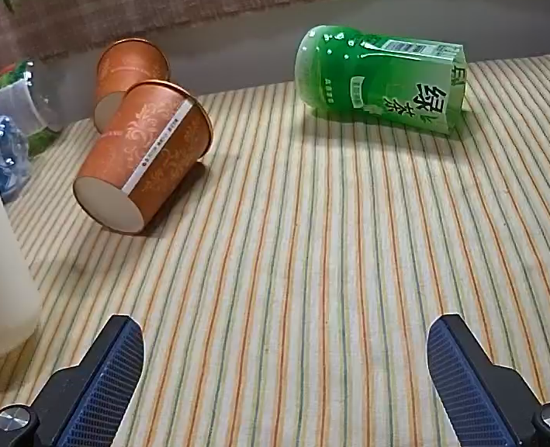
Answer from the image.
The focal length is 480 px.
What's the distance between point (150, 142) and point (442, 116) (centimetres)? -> About 18.6 cm.
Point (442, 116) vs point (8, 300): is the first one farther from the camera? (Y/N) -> Y.
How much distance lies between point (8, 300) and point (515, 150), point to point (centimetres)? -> About 31.4 cm.
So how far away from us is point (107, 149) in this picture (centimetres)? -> About 27.5 cm.
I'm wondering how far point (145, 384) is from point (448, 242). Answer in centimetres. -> About 16.8 cm.
